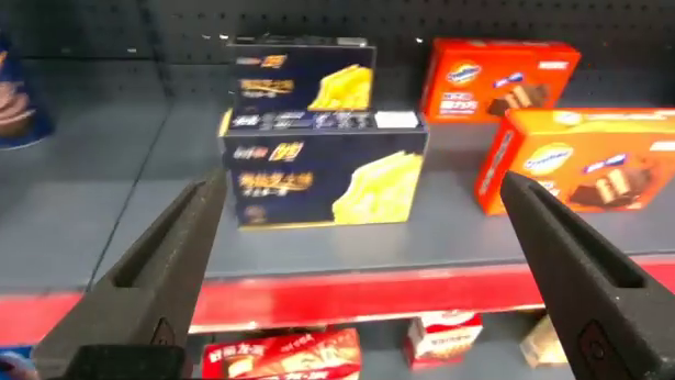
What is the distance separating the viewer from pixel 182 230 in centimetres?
9.4

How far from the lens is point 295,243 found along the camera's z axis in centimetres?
34.1

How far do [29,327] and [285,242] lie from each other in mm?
215

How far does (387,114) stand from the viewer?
0.32 m

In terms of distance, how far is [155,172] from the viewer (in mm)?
396

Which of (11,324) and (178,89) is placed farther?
(178,89)

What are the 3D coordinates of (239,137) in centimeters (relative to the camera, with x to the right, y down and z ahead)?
(-7.6, -4.1, 28.3)

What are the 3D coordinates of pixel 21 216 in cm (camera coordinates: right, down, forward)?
(-29.9, 2.6, 34.2)

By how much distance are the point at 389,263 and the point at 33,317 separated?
0.969ft

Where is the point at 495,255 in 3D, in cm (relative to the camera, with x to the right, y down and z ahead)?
(15.2, 6.2, 34.3)

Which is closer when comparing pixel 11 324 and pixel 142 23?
pixel 11 324

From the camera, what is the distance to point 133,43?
1.469 ft

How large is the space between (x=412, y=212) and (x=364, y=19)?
26.0 cm

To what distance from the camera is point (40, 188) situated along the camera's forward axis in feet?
1.22

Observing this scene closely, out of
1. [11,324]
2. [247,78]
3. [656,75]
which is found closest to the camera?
[11,324]

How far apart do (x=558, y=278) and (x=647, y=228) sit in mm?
393

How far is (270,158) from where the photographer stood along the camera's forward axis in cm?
30.1

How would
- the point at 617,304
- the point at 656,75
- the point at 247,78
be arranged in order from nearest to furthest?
the point at 617,304
the point at 247,78
the point at 656,75

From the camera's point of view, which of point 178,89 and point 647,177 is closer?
point 647,177

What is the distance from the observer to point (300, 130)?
11.37 inches

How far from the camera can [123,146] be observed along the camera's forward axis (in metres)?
0.43

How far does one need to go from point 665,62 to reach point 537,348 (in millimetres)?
542

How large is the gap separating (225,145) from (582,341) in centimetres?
25.9
